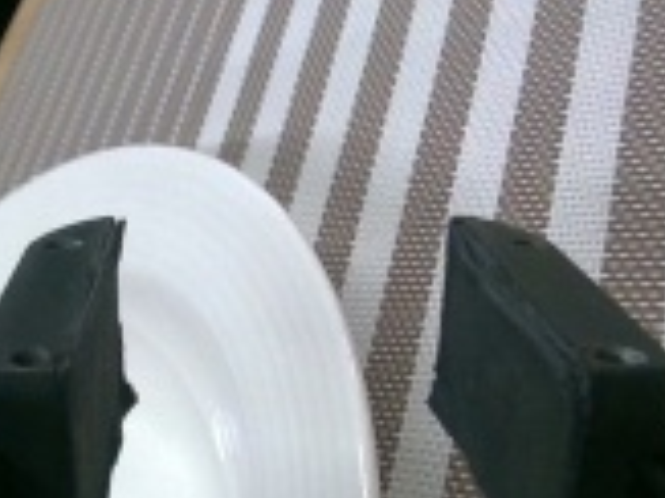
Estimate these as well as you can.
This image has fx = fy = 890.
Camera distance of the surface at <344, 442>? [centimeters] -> 13.5 cm
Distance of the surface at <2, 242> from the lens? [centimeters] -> 23.4 cm
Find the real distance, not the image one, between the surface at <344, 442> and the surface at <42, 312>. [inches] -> 2.7 in
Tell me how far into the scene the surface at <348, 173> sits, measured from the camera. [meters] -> 0.213 m
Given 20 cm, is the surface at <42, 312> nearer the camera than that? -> yes
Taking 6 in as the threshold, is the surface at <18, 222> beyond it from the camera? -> yes
